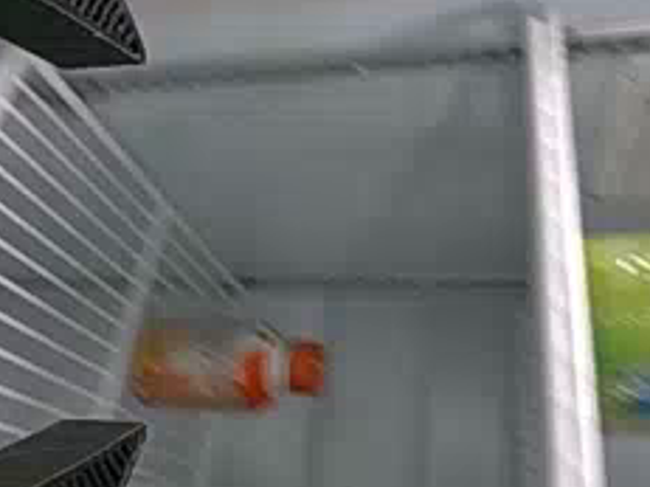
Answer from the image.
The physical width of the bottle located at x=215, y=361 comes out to 6.0cm.
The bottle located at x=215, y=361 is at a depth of 40.4cm.
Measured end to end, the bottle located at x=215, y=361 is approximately 12.9cm.
